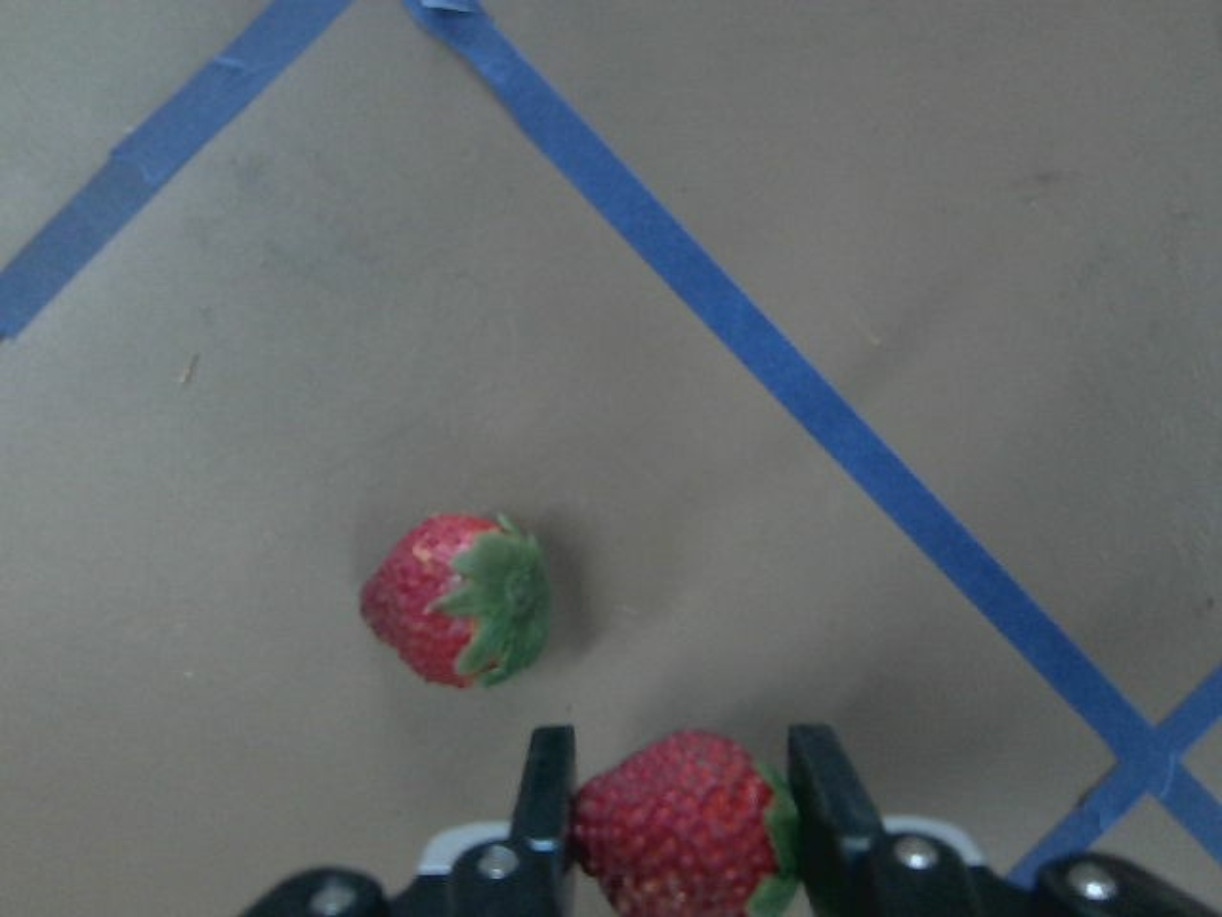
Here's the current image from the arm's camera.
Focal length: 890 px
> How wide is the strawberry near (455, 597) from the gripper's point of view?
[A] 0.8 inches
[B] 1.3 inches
B
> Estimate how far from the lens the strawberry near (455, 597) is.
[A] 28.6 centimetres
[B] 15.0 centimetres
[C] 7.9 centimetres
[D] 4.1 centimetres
B
